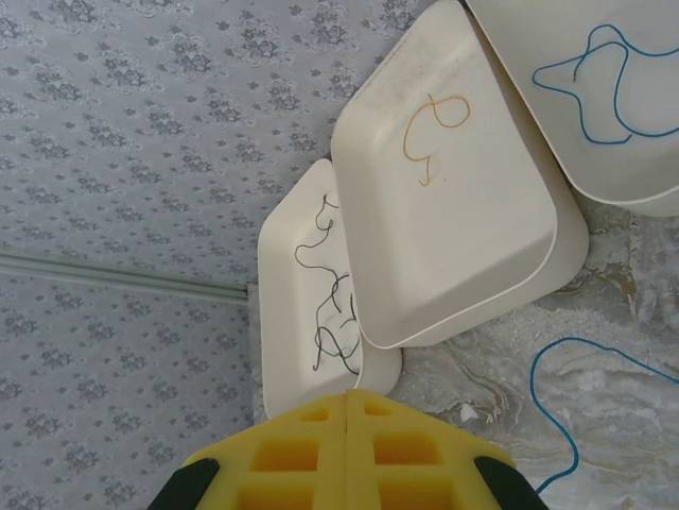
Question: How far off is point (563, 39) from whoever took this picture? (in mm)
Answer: 411 mm

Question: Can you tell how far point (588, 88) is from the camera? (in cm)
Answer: 38.2 cm

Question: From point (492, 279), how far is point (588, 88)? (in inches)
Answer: 7.9 in

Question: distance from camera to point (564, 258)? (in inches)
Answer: 12.9 in

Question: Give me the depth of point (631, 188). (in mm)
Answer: 336 mm

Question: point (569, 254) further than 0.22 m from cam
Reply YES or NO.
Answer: YES

